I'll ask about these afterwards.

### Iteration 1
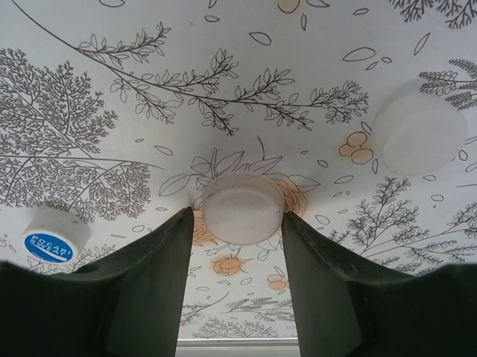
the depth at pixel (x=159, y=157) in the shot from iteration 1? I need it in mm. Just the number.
134

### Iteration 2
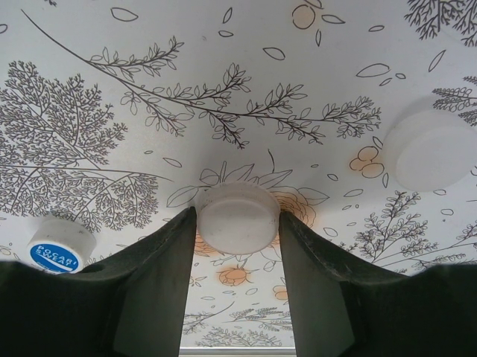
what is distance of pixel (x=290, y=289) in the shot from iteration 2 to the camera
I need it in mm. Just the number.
118
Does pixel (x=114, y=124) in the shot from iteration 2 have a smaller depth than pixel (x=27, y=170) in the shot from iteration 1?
yep
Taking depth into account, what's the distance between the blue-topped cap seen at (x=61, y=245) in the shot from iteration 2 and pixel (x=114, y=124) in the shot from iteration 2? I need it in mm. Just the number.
74
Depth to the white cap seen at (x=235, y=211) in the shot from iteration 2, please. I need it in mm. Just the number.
132
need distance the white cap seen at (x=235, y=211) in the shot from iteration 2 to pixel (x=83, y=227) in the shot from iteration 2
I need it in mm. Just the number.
88
